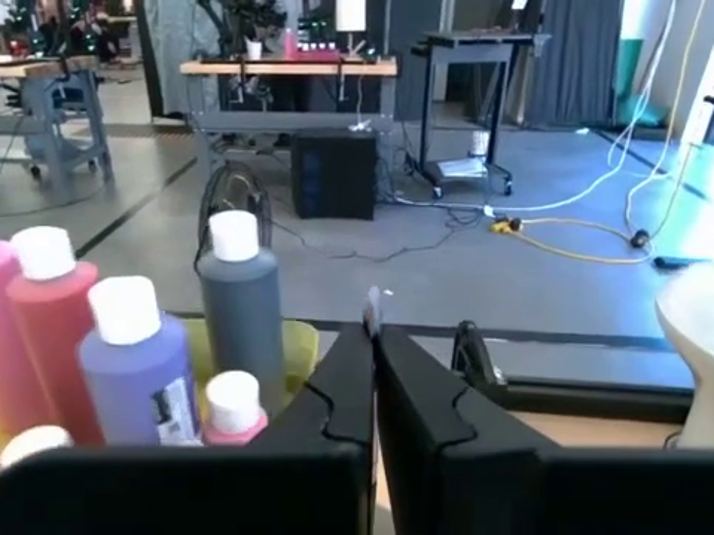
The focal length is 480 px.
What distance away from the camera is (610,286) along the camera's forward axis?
88.72 inches

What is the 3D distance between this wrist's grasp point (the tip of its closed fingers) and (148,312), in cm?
14.7

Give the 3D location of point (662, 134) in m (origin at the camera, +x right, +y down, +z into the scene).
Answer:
(2.718, -1.189, 4.433)

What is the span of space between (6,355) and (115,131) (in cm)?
502.6

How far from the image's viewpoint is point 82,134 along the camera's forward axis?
3.388 metres

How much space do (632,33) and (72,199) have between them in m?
4.902

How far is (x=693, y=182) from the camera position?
3.512 metres

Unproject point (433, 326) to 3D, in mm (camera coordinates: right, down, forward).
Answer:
(297, 230, 1923)

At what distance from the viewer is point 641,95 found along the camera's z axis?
170.72 inches

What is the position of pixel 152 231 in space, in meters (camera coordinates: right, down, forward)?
(-1.160, -0.207, 2.668)

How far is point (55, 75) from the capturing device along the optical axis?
2851 mm

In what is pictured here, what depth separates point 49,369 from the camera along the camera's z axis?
0.277 meters

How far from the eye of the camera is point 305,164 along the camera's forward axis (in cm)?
268.5

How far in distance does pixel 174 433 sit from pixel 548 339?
184.1 cm

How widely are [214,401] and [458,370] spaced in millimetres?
228

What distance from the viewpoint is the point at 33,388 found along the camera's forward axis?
32.7 cm

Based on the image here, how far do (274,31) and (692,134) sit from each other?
12.168 ft

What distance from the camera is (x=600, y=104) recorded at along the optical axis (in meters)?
4.755

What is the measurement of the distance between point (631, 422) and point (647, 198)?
3376mm

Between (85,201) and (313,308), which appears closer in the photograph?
(313,308)

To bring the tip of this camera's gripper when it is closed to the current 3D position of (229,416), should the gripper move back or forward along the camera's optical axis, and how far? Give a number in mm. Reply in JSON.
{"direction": "forward", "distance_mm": 130}

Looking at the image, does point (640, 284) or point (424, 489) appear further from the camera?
point (640, 284)

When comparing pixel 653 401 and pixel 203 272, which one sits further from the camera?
pixel 653 401

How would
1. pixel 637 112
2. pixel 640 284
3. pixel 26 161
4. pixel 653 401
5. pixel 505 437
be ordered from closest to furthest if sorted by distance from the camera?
pixel 505 437 → pixel 653 401 → pixel 640 284 → pixel 26 161 → pixel 637 112

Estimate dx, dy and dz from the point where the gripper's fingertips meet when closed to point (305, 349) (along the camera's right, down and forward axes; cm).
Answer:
(-4.1, 4.1, 23.2)

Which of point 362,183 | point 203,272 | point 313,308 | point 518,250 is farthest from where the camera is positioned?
point 362,183

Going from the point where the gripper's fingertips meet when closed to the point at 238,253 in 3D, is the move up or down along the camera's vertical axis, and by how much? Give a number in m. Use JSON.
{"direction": "up", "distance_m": 0.026}
